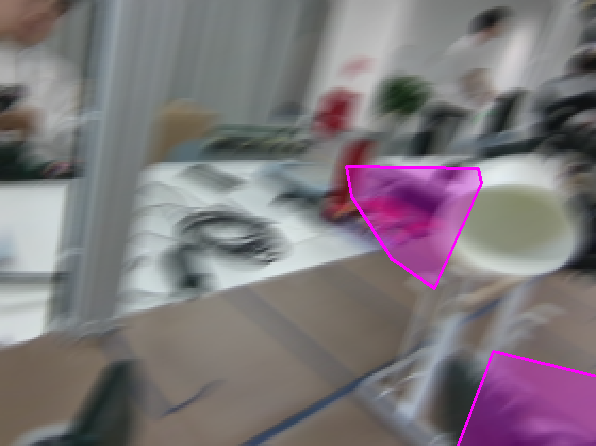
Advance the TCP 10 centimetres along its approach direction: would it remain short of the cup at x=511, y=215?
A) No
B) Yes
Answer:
B)
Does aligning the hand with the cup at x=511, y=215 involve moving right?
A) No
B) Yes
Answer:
B)
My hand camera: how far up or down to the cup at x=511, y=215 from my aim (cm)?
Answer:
1.5 centimetres up
